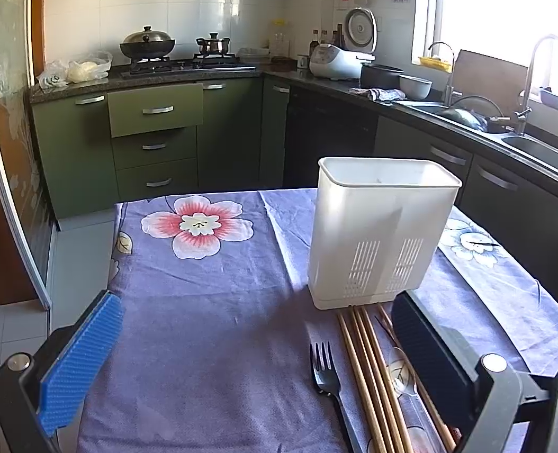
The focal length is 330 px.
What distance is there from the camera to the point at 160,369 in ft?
0.892

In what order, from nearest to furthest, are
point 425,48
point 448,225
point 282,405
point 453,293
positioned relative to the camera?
1. point 282,405
2. point 453,293
3. point 448,225
4. point 425,48

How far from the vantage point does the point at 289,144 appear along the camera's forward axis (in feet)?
5.411

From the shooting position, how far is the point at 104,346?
0.096m

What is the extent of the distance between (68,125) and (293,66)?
1396 millimetres

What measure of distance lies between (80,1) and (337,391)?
88.29 inches

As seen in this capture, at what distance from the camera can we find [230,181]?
1.963 m

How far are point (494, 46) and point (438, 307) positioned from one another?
1452 millimetres

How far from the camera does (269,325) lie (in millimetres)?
334

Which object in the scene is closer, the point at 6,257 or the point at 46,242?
the point at 6,257

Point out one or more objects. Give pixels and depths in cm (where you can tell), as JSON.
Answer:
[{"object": "stove", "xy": [189, 65]}, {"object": "white plastic utensil holder", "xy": [380, 233], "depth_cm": 30.3}, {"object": "black fork", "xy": [350, 431], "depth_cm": 23.2}, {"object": "purple flowered tablecloth", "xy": [206, 334], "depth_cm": 31.5}]

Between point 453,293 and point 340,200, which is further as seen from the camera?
point 453,293

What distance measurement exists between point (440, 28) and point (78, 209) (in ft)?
7.265

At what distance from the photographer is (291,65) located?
6.630 feet

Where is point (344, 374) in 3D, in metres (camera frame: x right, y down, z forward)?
(0.065, 0.142, 0.286)

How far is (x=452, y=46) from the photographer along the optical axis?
132.3cm

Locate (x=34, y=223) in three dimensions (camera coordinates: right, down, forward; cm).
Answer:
(-107.9, 0.6, 115.1)

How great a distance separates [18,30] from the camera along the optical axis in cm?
94.9
